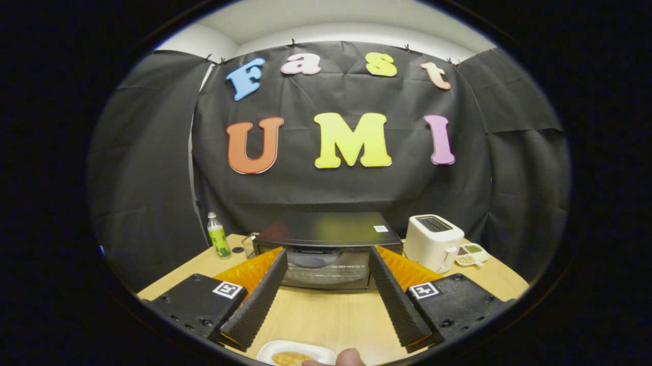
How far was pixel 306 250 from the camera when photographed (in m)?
0.31

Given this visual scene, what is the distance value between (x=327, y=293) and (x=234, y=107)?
1059 mm

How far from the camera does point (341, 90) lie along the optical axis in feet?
2.33

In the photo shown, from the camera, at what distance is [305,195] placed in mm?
713

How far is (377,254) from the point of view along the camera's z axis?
126 mm

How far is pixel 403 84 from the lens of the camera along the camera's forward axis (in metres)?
0.69

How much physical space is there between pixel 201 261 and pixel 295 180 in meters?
0.57

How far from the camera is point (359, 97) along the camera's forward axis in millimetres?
712

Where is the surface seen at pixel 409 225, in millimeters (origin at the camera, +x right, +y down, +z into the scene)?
(264, 139, 504)

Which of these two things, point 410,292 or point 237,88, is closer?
point 410,292

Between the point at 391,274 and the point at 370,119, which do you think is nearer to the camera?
the point at 391,274

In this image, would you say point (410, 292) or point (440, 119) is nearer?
point (410, 292)

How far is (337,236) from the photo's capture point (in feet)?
1.14

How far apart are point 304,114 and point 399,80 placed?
59.8cm

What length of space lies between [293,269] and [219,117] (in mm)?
926

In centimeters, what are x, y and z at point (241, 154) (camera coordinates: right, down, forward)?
(-43.3, -19.8, 70.9)

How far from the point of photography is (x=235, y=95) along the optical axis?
691 millimetres

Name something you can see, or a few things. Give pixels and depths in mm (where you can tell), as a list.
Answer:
- toaster oven (326, 249): 308 mm
- white pop-up toaster (433, 241): 338 mm
- small divided dish (472, 254)
- white plate (290, 346)
- small mesh holder (249, 245)
- wooden table (326, 315)
